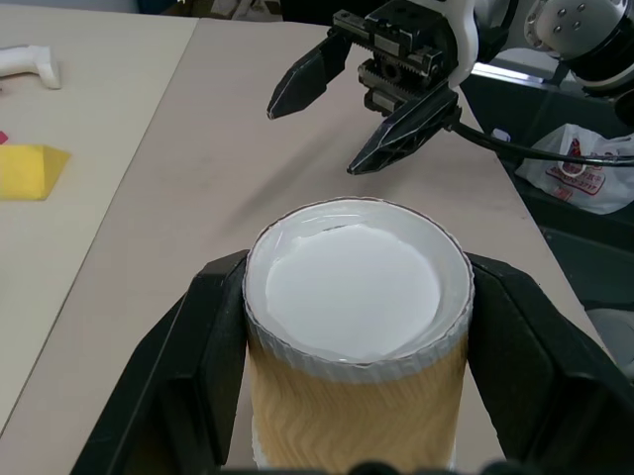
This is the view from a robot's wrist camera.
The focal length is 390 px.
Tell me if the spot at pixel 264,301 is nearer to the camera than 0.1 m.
Yes
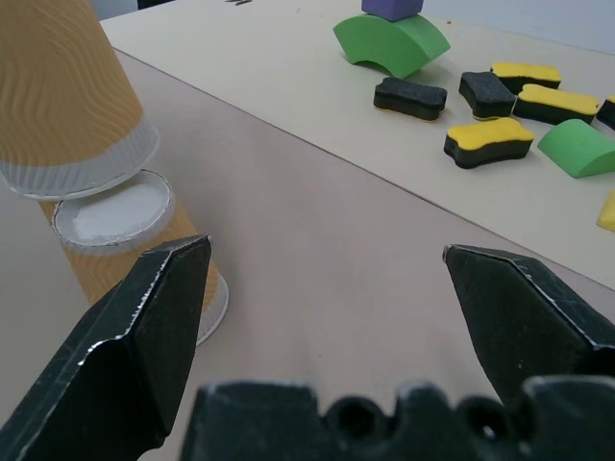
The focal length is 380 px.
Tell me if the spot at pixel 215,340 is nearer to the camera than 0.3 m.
Yes
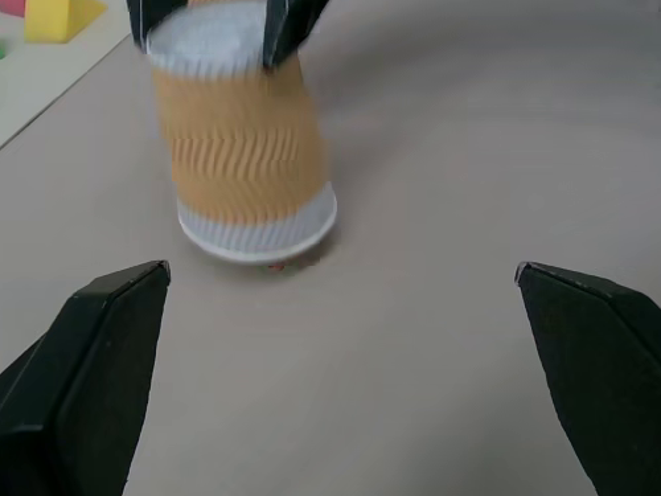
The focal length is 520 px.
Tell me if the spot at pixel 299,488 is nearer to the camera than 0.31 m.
Yes
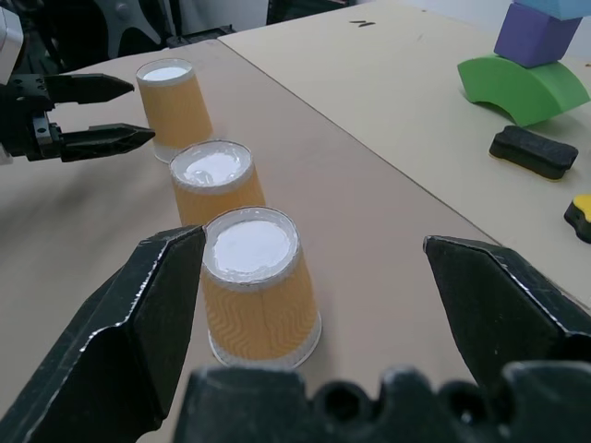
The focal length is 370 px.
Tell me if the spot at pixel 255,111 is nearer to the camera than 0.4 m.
No
